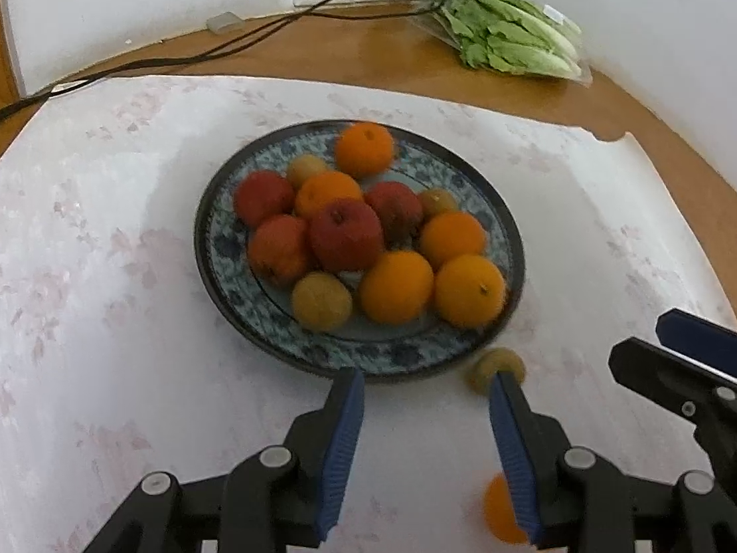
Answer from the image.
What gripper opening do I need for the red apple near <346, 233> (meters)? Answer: The red apple near <346, 233>: about 0.031 meters.
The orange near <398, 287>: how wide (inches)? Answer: About 1.3 inches.
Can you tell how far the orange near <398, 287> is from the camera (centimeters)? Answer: The depth is 17.5 centimeters.
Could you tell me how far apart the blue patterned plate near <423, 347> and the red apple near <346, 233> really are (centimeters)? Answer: I get 6.3 centimeters.
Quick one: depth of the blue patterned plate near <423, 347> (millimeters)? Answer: The blue patterned plate near <423, 347> sits about 186 millimeters away.
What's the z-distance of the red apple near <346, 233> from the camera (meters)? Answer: The depth is 0.164 meters.
